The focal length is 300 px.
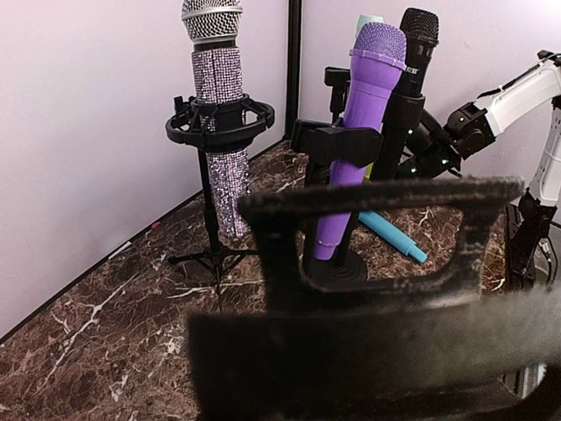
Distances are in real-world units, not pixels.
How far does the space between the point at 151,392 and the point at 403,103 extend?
34.3 centimetres

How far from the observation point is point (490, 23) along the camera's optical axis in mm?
505

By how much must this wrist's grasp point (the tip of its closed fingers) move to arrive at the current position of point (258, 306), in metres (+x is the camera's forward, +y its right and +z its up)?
(0.370, -0.027, -0.096)

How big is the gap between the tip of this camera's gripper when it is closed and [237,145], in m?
0.192

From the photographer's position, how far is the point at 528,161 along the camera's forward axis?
1.999 ft

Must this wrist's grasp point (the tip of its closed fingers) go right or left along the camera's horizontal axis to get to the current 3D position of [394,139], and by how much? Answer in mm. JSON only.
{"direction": "right", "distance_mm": 145}

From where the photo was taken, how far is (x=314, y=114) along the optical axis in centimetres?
95.5

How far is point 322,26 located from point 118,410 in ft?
3.122

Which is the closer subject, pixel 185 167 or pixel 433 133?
pixel 433 133

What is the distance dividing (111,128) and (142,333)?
35.9 centimetres

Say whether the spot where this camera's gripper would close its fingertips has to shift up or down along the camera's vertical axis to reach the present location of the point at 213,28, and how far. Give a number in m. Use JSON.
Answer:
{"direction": "up", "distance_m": 0.195}

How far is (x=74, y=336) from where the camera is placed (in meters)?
0.389

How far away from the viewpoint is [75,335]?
0.392 m

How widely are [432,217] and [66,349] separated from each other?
78.6 centimetres

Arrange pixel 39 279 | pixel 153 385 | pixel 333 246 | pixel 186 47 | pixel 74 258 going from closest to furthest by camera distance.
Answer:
pixel 153 385 → pixel 333 246 → pixel 39 279 → pixel 74 258 → pixel 186 47

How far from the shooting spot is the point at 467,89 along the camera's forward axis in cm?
63.3

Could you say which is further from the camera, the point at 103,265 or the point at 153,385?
the point at 103,265

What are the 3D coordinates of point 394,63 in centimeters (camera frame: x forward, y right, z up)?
(20.5, 9.6, 11.7)

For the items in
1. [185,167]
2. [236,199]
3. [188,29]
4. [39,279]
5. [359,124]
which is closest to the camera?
[188,29]

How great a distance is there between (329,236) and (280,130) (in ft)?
2.458

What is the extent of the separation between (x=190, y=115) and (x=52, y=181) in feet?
1.077

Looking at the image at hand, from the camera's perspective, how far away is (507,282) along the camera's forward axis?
0.471m

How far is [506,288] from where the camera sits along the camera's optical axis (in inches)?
18.08

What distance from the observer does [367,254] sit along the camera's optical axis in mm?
555

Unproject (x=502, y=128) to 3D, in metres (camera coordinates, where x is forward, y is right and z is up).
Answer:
(0.386, 0.381, 0.138)

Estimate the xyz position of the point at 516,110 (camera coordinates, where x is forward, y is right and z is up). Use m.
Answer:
(0.364, 0.402, 0.166)

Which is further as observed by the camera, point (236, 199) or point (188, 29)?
point (236, 199)
